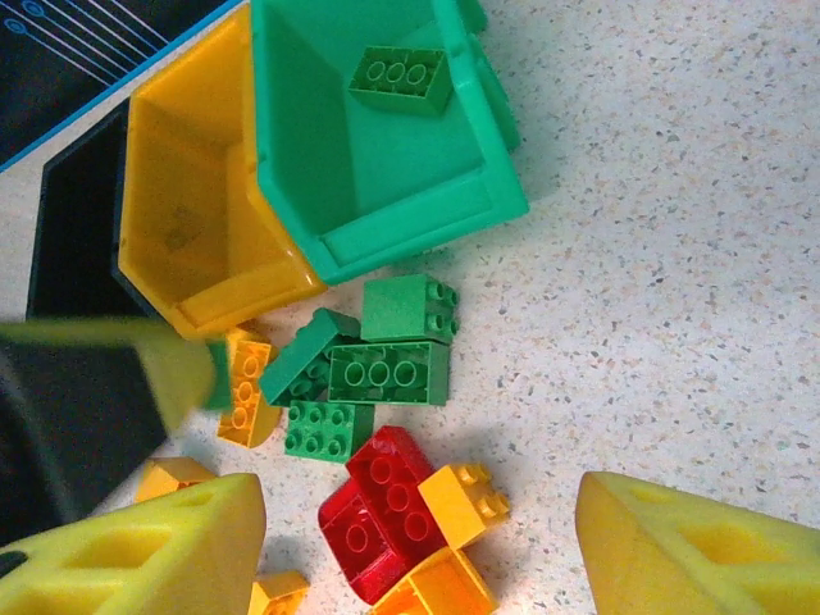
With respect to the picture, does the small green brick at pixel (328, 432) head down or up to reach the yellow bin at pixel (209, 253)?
up
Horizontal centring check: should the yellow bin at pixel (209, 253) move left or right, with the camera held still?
right
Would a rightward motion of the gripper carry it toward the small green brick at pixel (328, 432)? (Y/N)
N
